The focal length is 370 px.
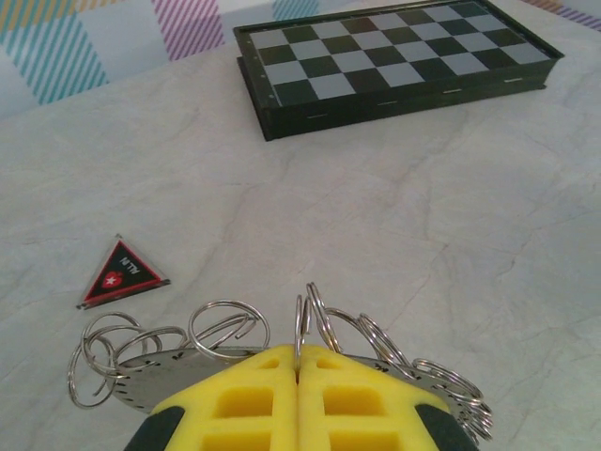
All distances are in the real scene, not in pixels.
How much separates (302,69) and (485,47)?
224mm

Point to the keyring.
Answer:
(116,354)

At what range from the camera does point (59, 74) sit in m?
0.449

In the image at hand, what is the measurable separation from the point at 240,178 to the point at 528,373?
0.285m

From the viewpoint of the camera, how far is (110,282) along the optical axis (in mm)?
289

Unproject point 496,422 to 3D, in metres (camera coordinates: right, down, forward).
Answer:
(0.129, 0.125, 0.233)

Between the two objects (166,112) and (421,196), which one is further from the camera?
(166,112)

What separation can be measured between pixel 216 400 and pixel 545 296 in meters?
0.303

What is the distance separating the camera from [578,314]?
27.6 cm

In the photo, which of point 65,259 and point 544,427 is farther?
point 65,259

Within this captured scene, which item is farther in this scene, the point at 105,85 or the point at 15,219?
the point at 105,85

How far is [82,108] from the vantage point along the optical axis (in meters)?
0.440

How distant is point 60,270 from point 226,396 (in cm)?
29.8

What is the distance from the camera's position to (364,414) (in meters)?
0.072

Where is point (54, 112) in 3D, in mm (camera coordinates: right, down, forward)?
(-287, -137, 436)

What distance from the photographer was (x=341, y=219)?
33.4 cm

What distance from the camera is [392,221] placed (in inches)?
13.04

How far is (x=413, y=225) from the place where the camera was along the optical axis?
329 mm
